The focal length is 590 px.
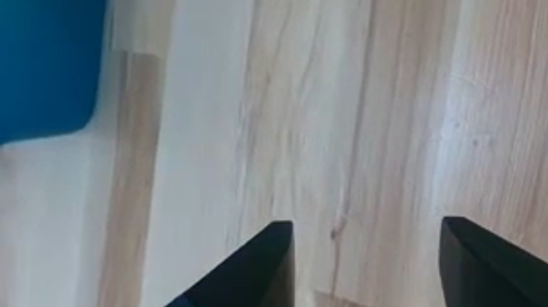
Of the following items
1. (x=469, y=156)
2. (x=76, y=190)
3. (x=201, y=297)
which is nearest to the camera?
(x=201, y=297)

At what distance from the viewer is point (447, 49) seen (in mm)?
201

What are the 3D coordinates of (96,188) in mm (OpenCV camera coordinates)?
(-88, 17, 298)

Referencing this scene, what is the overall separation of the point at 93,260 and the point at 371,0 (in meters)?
0.188

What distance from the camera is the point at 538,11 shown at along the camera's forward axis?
0.185 metres

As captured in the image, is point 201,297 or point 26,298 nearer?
point 201,297

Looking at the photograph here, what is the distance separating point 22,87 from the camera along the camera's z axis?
256 mm

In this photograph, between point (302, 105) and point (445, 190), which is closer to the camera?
point (445, 190)

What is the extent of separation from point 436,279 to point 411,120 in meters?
0.057

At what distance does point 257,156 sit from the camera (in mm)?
245

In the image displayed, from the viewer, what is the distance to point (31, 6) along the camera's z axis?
0.253 metres

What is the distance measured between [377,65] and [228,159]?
77 millimetres

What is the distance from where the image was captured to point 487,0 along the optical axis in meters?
0.193

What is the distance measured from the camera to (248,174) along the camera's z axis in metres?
0.247

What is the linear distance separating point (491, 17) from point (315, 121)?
0.249 ft

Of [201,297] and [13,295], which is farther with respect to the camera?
[13,295]

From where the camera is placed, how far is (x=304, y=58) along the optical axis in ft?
0.762

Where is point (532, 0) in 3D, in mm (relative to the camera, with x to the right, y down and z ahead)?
(85, -50, 186)

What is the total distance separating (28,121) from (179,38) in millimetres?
76

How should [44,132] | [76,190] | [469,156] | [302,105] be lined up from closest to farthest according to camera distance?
1. [469,156]
2. [302,105]
3. [44,132]
4. [76,190]

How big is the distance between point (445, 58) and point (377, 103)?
1.18 inches

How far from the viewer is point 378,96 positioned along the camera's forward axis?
216 mm

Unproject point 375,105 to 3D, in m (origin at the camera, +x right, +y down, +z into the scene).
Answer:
(0.038, -0.018, 0.216)
